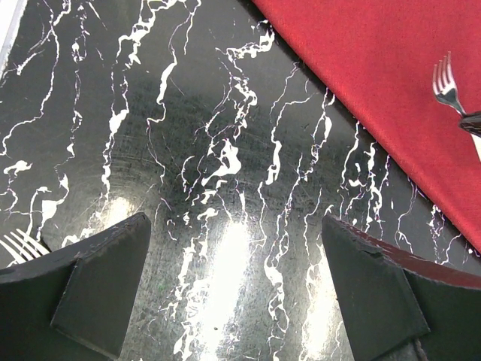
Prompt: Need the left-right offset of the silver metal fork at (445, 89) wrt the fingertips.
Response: right by 235 mm

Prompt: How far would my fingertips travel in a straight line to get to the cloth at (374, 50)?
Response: about 344 mm

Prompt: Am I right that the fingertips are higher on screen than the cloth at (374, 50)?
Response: no

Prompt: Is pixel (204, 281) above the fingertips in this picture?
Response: no

